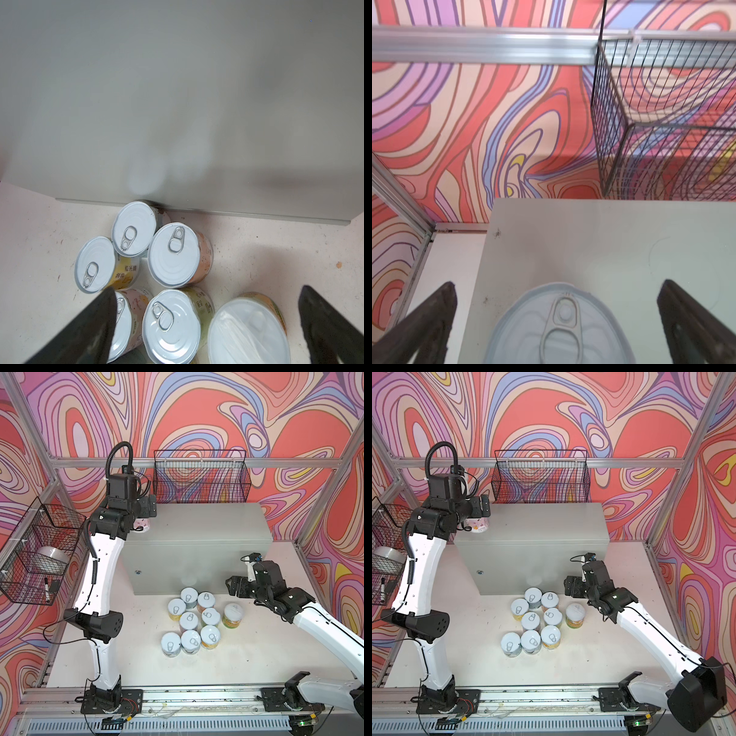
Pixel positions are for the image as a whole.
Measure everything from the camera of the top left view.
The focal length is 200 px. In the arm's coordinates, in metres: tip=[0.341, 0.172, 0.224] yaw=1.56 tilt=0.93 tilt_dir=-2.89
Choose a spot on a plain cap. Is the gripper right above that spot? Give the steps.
Plain cap: pixel (249, 330)
Going straight down, the gripper lands at: (253, 284)
Offset right in the image: about 0.002 m
Offset up in the image: about -0.034 m
Image right, in the arm's axes = (cos(yaw), sin(yaw)) = (cos(1.56), sin(1.56)) = (0.011, 1.000)
Image up, in the arm's axes = (-sin(yaw), cos(yaw)) = (-1.000, 0.011)
Move = offset right * image right + offset up * image up = 0.002 * (0.011, 1.000) + (-0.034) * (-1.000, 0.011) = (0.034, 0.002) m
Target = tip + move = (0.341, 0.172) + (0.034, 0.002) = (0.375, 0.174) m
Length of the move = sqrt(0.034^2 + 0.002^2) = 0.034 m
Lined up (within 0.02 m)? 0.034 >= 0.02, so no
